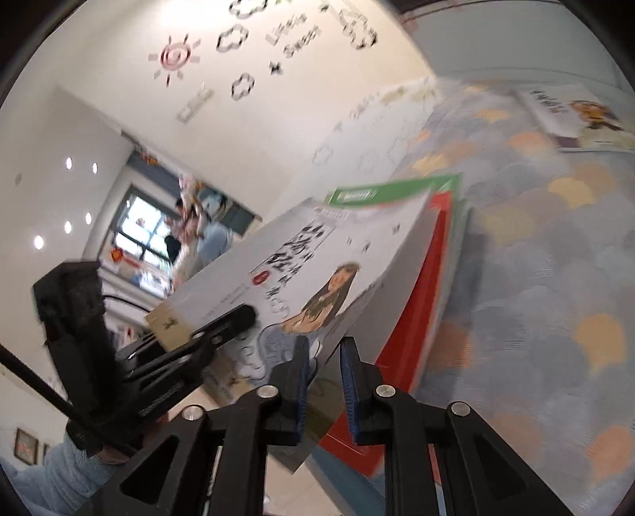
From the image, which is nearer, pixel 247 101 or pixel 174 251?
pixel 247 101

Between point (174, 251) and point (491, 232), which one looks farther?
point (174, 251)

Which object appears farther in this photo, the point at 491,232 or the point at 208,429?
the point at 491,232

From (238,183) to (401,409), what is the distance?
149.0cm

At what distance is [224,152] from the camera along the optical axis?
3.980ft

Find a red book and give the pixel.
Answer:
[420,301]

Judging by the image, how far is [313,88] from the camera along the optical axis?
4.236ft

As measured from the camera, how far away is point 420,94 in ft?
1.321

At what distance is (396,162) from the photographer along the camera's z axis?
0.341 metres

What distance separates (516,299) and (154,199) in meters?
4.292

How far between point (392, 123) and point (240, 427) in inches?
21.15

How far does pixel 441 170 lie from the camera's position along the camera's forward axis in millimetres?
261

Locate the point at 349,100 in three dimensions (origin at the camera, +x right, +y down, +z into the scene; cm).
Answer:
(21.2, -130.4, 143.8)

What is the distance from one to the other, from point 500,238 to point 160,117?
5.145 ft

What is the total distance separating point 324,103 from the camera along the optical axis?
1369 mm

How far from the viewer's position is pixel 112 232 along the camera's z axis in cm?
288.5

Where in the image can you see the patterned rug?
[535, 278]

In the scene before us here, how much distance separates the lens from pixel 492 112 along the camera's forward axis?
233mm

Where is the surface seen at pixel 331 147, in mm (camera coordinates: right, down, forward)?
(30, -341, 569)
